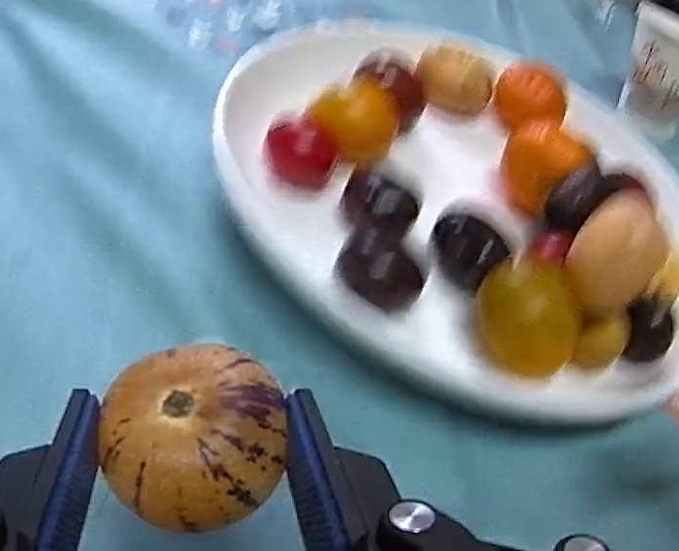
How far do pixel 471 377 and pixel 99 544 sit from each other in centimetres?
11.8

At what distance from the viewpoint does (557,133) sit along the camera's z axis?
0.262 meters

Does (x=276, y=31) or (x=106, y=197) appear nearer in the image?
(x=106, y=197)

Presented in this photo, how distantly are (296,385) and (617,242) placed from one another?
118 millimetres

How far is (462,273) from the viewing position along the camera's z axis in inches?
8.93

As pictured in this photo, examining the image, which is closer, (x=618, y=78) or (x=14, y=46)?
(x=14, y=46)

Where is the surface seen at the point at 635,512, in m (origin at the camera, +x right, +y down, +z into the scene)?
(0.118, 0.088, 0.194)

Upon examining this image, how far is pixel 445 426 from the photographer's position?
0.200 m

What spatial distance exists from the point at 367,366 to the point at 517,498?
0.072 meters

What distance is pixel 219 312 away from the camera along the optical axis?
0.682 ft

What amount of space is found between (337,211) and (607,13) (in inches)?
20.05

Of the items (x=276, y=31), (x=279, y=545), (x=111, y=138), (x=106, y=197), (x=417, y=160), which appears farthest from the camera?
(x=276, y=31)

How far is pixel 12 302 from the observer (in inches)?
7.44

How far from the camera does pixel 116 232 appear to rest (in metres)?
0.222

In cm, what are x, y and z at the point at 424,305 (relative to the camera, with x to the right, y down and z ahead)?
(3.3, 1.2, 22.8)

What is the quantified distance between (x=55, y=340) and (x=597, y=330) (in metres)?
0.195

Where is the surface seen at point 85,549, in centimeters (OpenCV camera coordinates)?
(-6.7, 7.8, 14.3)

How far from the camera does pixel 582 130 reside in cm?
33.6

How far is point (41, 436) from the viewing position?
0.161 meters

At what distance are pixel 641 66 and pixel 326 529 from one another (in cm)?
41.9

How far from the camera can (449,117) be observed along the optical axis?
33.3 centimetres

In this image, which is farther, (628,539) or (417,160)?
(417,160)

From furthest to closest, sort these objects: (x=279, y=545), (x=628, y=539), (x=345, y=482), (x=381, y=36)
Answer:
(x=381, y=36) > (x=628, y=539) > (x=279, y=545) > (x=345, y=482)
